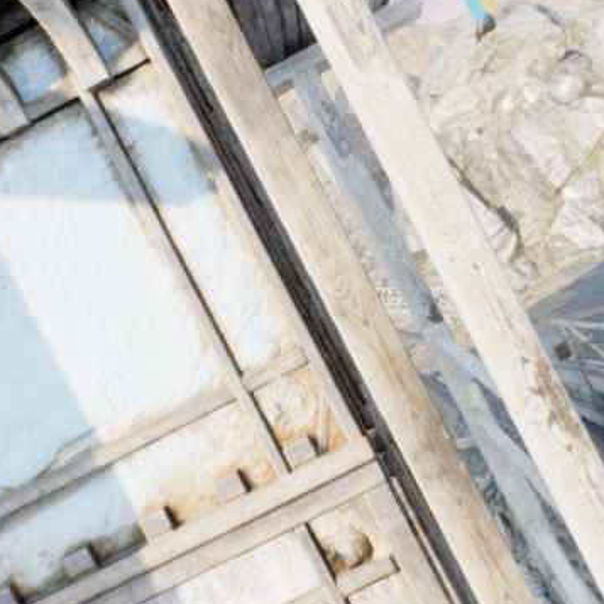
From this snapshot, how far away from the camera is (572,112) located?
102ft

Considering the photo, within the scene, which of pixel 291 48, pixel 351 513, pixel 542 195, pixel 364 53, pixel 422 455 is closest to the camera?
pixel 364 53

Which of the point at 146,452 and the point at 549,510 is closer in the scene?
the point at 146,452

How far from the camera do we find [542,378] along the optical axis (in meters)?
2.69

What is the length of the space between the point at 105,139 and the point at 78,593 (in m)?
2.43

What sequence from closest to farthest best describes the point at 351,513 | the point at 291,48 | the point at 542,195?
1. the point at 351,513
2. the point at 291,48
3. the point at 542,195

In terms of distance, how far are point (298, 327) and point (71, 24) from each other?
1.89 m

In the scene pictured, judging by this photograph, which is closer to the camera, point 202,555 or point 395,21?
point 202,555

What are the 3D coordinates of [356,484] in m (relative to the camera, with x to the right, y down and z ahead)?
(0.29, 0.95, 2.93)

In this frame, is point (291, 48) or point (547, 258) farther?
point (547, 258)

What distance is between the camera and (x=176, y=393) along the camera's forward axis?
9.74 feet

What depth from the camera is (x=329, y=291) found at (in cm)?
268

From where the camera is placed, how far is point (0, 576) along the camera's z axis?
3118mm

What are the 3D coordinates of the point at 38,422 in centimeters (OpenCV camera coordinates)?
(-143, 64, 302)

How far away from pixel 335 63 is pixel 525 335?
1.65 m

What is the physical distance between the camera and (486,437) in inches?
217

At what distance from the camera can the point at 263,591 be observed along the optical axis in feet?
10.0

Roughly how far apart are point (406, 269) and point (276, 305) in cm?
276

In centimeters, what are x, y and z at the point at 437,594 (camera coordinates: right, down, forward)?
(72, 153, 298)

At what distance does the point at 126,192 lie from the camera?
2.87 metres

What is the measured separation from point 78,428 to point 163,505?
618 mm

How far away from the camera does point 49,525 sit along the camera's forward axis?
308 centimetres

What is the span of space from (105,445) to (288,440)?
3.22 ft
